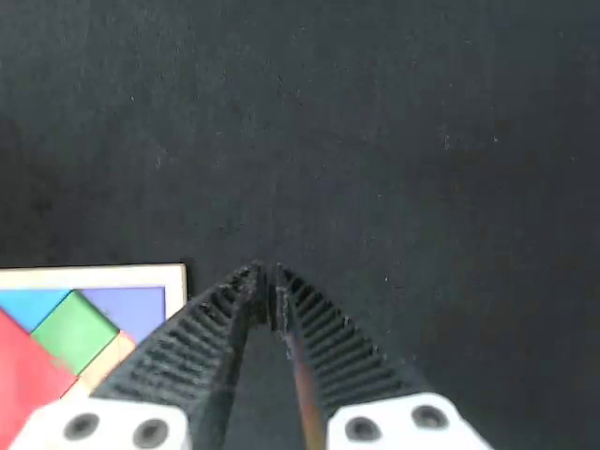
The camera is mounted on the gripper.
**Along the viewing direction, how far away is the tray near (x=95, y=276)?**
Its depth is about 245 millimeters.

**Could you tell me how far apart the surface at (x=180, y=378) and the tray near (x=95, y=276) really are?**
Somewhere around 187 millimeters.

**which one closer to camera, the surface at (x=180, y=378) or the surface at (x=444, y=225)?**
Pretty sure it's the surface at (x=180, y=378).

